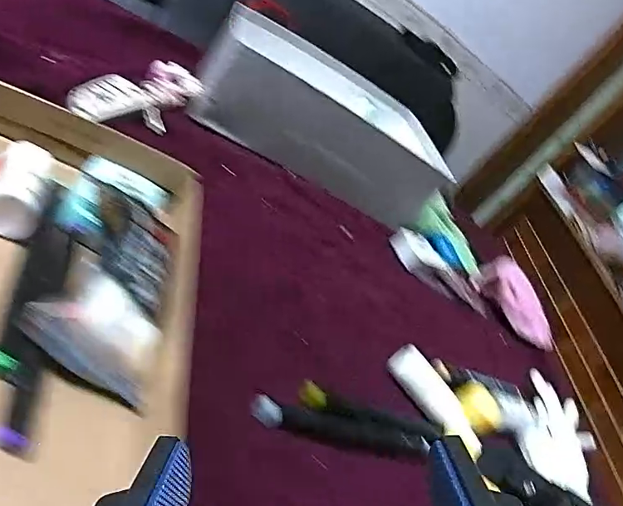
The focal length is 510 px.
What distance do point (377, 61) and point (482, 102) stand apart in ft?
1.895

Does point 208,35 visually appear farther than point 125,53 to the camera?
Yes

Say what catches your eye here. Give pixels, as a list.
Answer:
- cardboard tray [188, 289]

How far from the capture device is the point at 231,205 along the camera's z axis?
431mm

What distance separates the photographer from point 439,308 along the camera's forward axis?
0.550m

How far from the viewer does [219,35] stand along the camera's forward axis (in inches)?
51.82

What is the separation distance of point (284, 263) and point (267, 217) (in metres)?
0.056

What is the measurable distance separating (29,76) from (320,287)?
12.27 inches

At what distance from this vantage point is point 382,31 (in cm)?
154.1

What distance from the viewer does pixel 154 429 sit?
222mm

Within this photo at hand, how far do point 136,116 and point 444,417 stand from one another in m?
0.376

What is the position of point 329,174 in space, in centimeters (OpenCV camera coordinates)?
(1.9, -8.5, 55.0)

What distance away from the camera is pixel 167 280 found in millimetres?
274

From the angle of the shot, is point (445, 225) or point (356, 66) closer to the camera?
point (445, 225)

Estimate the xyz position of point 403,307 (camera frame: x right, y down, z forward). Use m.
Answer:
(0.091, 0.053, 0.501)

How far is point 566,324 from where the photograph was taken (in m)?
1.203

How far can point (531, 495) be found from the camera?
17.4 centimetres

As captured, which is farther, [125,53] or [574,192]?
[574,192]
